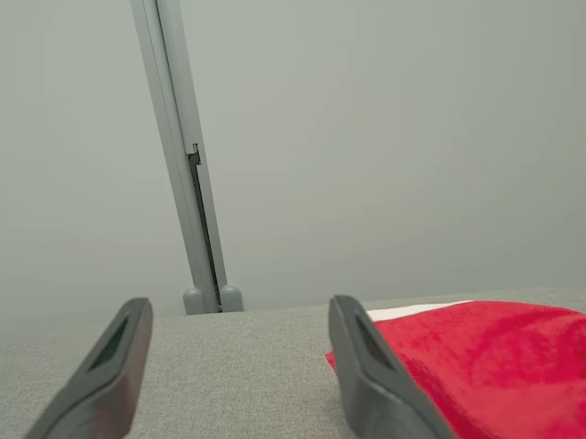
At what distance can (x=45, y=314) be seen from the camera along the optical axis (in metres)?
0.820

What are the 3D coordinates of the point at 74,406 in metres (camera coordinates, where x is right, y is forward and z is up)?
(-0.040, 0.073, -0.034)

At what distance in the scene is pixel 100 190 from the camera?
74.9 cm

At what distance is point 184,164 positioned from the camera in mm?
740

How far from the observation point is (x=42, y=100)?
70.6 centimetres

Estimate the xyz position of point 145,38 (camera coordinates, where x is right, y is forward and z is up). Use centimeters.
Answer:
(-23.2, 68.7, 28.2)

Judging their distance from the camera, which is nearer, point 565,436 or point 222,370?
point 565,436

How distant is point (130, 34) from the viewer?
0.683 m

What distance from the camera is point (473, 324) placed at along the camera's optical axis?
274 millimetres

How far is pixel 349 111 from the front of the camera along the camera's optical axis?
715 millimetres

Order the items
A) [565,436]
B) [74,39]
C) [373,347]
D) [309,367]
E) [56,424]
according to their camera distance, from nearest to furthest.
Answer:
[56,424]
[373,347]
[565,436]
[309,367]
[74,39]

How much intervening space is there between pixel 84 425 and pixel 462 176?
29.25 inches

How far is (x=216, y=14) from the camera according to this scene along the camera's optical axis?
679 mm

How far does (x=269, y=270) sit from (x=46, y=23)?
0.544 m

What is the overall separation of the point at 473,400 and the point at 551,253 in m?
0.641

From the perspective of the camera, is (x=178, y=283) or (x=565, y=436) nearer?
(x=565, y=436)

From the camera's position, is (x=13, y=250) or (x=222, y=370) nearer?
(x=222, y=370)

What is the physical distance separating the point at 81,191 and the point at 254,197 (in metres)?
0.313

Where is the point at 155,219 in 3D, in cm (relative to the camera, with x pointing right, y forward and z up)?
(-24.9, 76.6, 0.1)

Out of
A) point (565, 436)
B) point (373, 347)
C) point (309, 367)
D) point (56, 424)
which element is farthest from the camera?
point (309, 367)

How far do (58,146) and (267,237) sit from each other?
39.7 cm

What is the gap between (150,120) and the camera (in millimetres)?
718

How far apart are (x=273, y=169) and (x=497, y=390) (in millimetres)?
550
